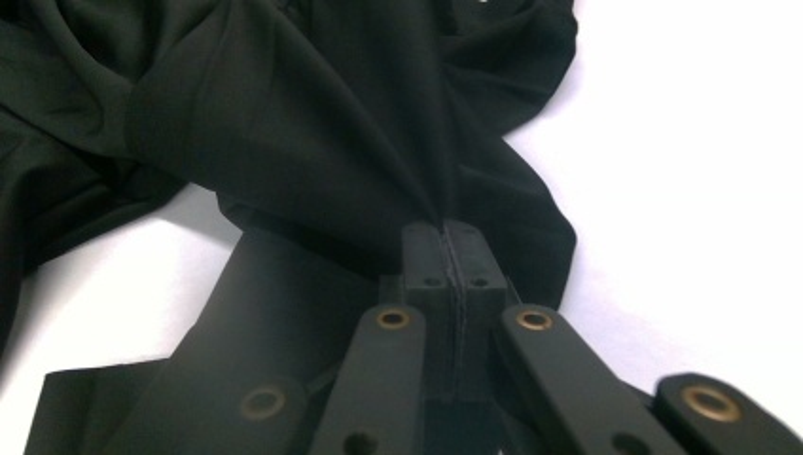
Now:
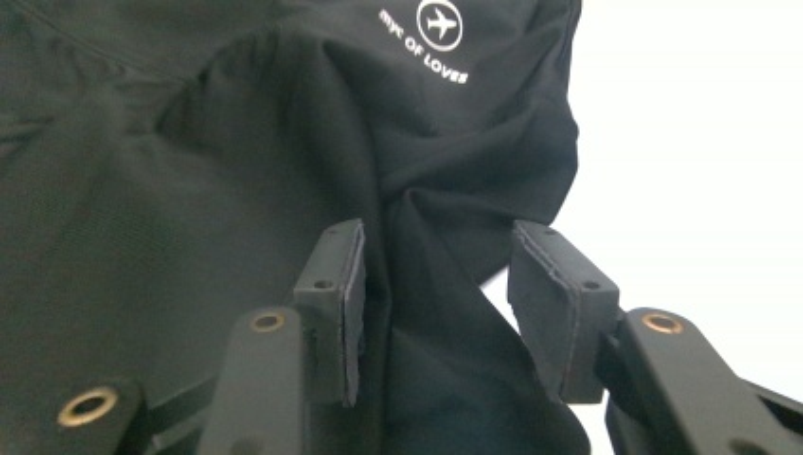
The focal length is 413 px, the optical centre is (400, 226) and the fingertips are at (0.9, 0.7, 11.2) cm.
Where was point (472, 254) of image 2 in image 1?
[493, 116]
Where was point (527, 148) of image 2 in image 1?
[533, 34]
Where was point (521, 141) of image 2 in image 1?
[526, 29]
